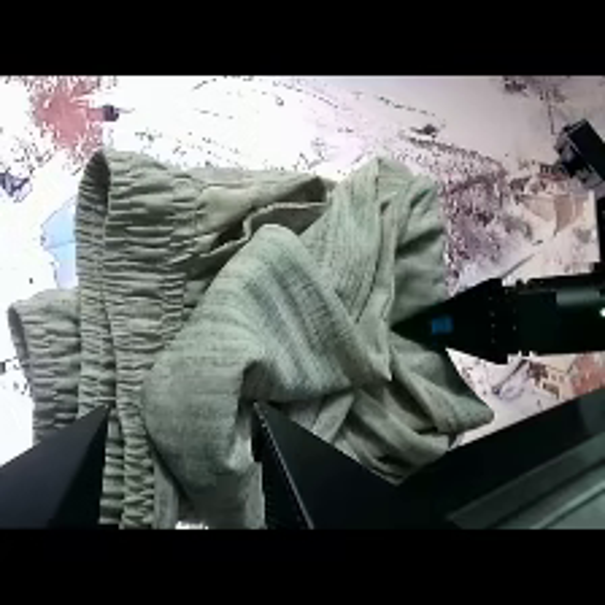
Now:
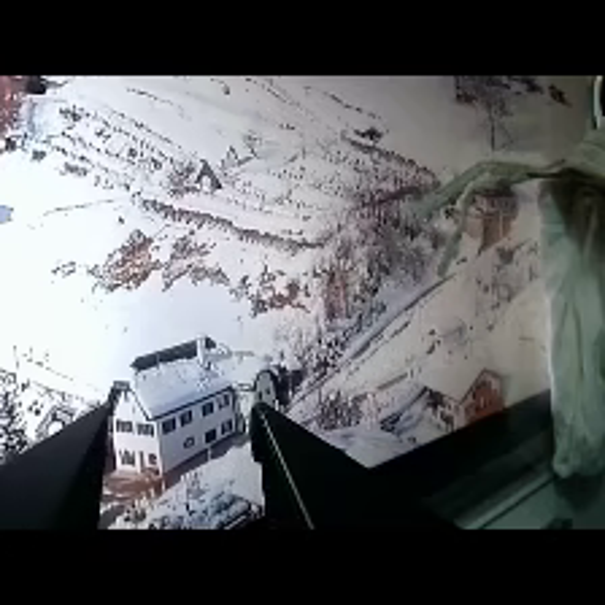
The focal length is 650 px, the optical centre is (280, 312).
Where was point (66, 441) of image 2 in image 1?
on the gripper
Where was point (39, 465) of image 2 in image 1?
on the gripper
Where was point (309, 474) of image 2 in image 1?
on the gripper
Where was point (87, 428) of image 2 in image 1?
on the gripper
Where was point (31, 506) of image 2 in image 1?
on the gripper
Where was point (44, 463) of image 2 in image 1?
on the gripper
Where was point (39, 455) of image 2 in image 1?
on the gripper
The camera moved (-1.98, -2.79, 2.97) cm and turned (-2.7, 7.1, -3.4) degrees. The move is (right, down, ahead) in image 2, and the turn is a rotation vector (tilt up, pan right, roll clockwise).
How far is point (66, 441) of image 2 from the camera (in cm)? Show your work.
Same point in image 1: it moves with the camera, so can't triangulate
Estimated depth ≈ 13.3 cm
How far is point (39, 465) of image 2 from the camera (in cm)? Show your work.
Same point in image 1: it moves with the camera, so can't triangulate
Estimated depth ≈ 12.0 cm
